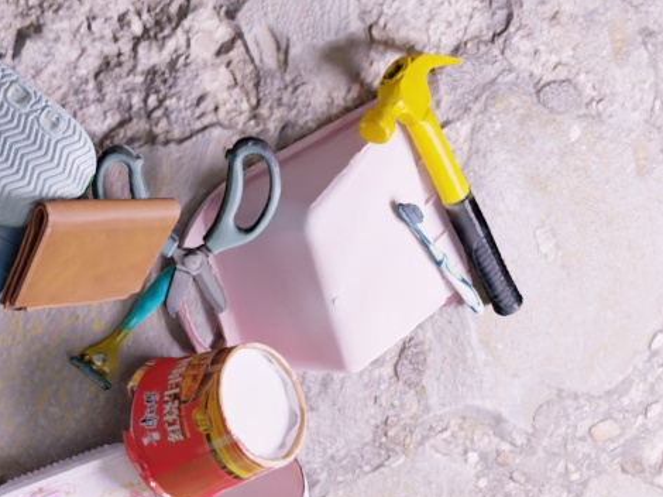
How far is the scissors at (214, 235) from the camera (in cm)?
106.9
